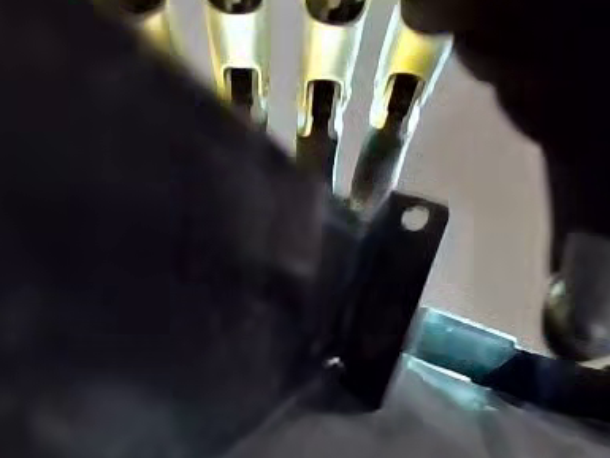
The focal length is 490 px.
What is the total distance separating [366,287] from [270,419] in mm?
43

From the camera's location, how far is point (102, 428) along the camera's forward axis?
0.076 m

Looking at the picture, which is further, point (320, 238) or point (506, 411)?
point (506, 411)

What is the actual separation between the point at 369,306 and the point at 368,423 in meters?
0.029

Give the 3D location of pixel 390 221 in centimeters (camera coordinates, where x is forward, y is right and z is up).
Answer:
(12.8, 2.2, 0.2)

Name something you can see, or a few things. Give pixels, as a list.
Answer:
- small black bracket [392, 290]

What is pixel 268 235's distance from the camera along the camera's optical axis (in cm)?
8.3

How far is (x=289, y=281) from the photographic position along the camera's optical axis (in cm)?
9.2

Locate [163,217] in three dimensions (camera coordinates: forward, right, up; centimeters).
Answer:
(6.0, -1.7, 0.1)

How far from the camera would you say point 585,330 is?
11.1 centimetres

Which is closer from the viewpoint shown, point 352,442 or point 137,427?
point 137,427

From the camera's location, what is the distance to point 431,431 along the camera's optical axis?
12.3 cm

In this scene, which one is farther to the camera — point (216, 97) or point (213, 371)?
point (213, 371)

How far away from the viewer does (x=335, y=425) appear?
0.107 m

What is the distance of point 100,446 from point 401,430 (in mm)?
77

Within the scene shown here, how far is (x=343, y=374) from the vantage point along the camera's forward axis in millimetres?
126

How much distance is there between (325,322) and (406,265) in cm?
2.8

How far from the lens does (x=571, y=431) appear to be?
0.158 metres
